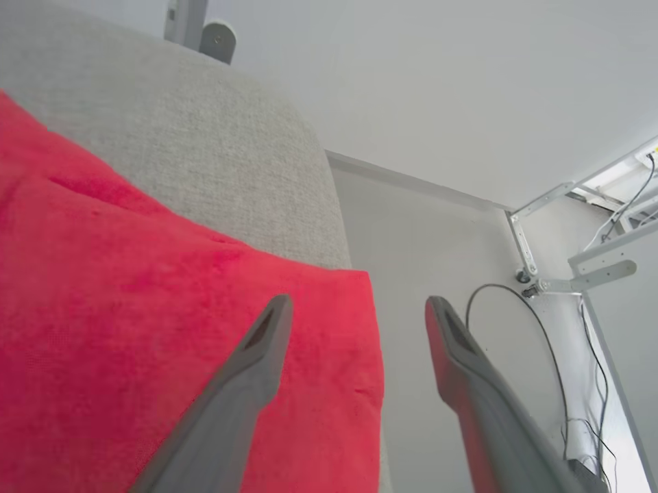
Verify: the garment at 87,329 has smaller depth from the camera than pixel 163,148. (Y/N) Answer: Y
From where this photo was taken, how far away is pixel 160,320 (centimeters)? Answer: approximately 18.2 cm
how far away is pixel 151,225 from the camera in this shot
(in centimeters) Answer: approximately 20.4 cm
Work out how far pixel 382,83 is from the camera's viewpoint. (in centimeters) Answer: approximately 57.5 cm
